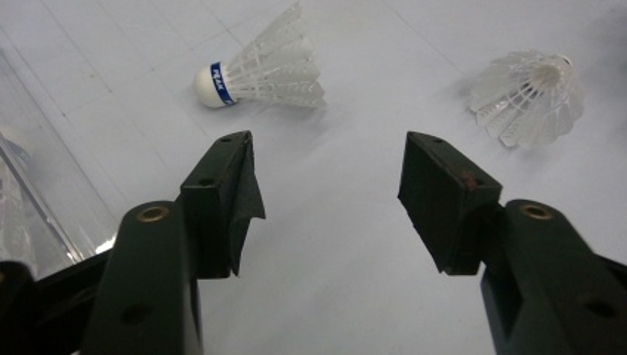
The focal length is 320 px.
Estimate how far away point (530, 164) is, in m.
0.22
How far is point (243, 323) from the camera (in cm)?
16.7
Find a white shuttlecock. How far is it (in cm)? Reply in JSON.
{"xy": [528, 92], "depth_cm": 24.0}
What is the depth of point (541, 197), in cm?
21.3
